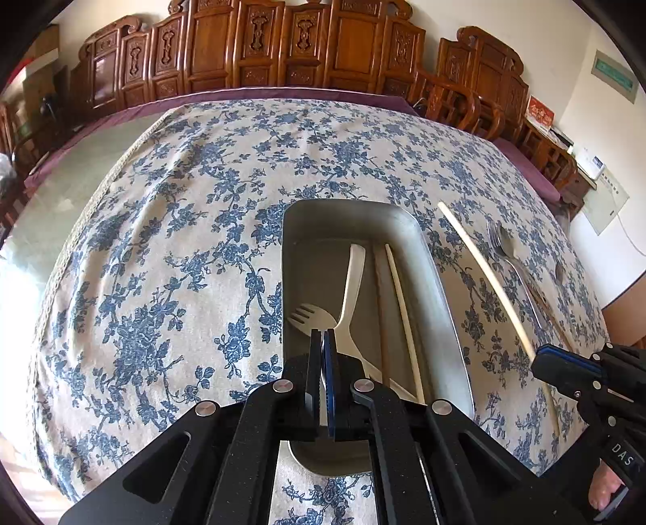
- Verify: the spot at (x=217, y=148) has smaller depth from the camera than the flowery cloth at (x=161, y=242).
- No.
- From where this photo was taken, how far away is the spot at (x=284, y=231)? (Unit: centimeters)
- About 20.0 cm.
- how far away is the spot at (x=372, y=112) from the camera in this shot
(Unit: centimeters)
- About 51.1 cm.
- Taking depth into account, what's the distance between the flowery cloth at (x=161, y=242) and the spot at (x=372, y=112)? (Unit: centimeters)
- About 54.9 cm.
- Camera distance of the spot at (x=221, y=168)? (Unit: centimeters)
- About 30.7 cm.
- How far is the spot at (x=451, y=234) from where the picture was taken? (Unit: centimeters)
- About 29.3 cm.
